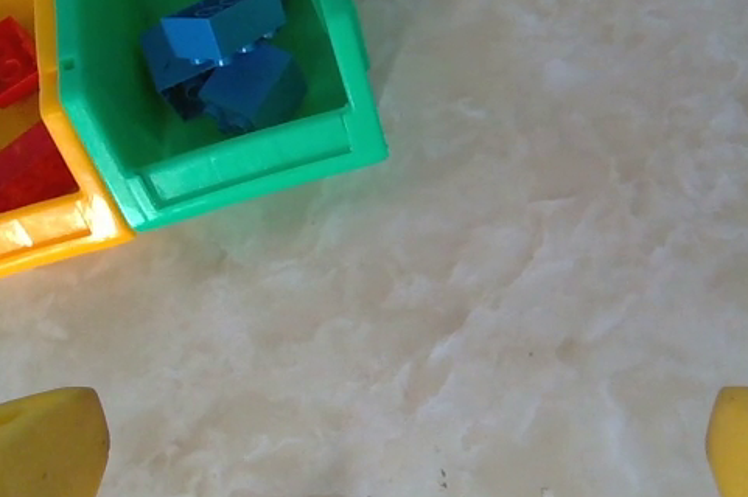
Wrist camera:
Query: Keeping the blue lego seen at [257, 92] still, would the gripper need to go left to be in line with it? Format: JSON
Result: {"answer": true}
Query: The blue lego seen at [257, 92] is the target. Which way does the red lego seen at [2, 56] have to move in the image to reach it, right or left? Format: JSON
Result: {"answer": "right"}
